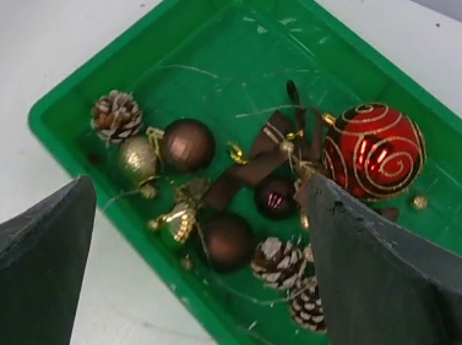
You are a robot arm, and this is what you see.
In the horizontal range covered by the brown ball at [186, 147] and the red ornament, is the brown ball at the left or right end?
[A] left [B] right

A

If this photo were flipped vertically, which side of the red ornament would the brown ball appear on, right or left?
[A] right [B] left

B

